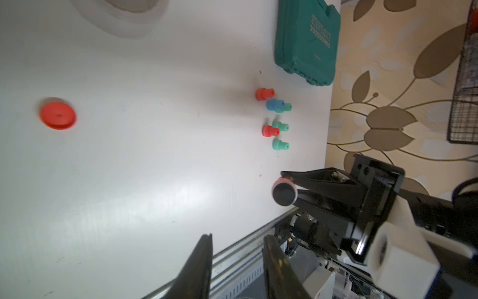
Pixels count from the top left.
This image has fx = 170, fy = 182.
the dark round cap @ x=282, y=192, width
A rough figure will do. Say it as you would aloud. Twenty-four millimetres.
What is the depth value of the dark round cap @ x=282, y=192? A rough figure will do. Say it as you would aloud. One hundred eighty-one millimetres.
